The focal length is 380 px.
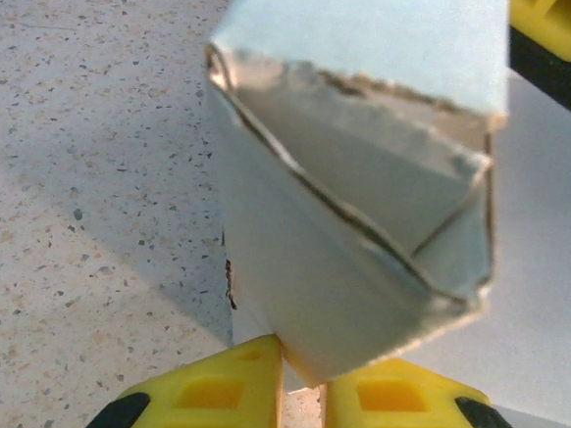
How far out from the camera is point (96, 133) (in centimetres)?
18.0

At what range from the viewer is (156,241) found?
0.522 feet

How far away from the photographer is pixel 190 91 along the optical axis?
0.200 m

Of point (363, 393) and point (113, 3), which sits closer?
point (363, 393)

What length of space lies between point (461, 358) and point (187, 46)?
0.208 meters

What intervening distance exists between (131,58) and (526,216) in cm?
21.9

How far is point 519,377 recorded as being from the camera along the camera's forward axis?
15.0 cm

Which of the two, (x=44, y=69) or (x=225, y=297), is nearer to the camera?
(x=225, y=297)

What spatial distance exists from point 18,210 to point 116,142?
1.93 inches

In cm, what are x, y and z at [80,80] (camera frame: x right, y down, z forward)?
(-10.3, -6.7, 19.3)

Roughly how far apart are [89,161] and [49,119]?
0.031 meters

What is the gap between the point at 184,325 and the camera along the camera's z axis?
5.71 inches

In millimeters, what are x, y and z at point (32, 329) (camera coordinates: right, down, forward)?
(-90, 41, 138)

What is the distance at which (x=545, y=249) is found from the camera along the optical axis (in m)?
0.179

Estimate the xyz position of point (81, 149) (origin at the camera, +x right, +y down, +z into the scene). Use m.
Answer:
(-0.092, -0.029, 0.175)

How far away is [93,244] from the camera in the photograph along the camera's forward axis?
0.155m

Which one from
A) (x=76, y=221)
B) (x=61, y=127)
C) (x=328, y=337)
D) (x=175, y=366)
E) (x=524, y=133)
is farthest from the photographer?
(x=524, y=133)

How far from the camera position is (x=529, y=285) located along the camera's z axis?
6.73 inches

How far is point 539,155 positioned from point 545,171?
0.011 meters

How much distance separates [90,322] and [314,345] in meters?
0.104

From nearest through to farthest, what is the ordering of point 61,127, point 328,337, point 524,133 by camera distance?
point 328,337 < point 61,127 < point 524,133

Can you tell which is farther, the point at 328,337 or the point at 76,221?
the point at 76,221

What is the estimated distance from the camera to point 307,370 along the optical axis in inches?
3.24
